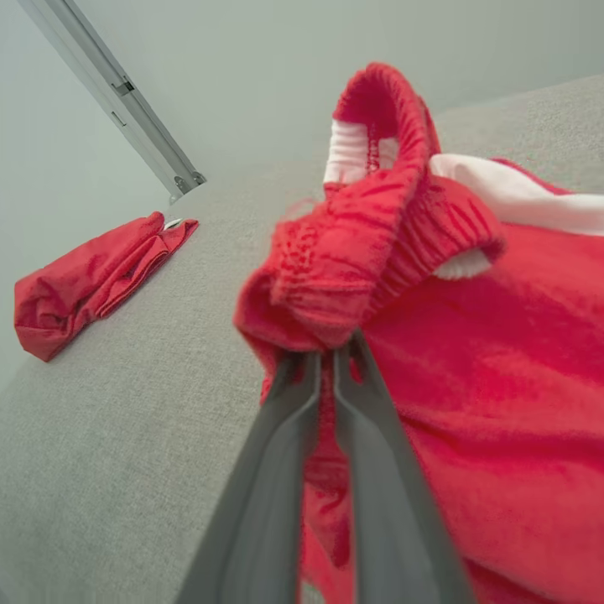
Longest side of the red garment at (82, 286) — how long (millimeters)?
176
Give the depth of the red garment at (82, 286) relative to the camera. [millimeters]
403
